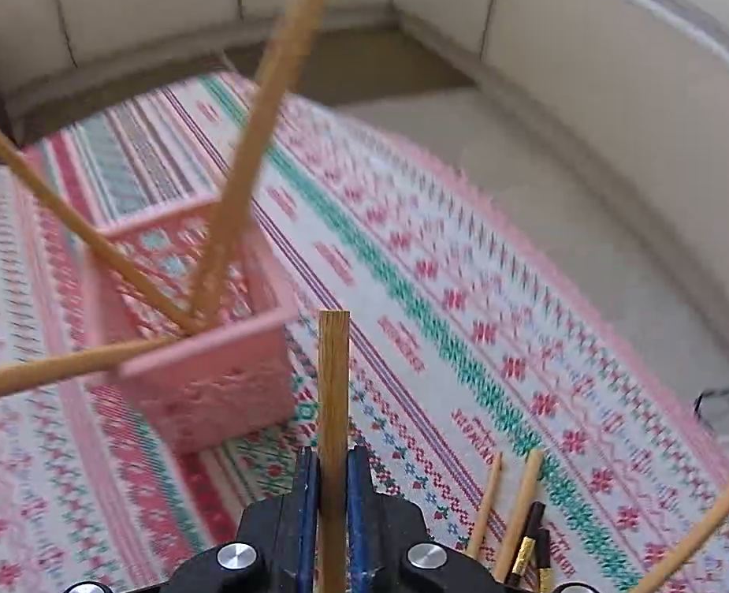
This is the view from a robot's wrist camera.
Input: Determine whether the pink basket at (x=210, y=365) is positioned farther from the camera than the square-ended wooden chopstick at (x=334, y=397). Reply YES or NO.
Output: YES
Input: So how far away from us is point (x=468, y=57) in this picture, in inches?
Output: 39.8 inches
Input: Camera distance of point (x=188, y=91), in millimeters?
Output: 430 millimeters
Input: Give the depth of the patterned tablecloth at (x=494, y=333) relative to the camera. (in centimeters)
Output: 29.2 centimeters
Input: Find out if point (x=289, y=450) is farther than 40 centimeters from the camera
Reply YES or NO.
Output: NO
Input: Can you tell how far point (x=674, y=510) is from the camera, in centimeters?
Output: 22.5 centimeters
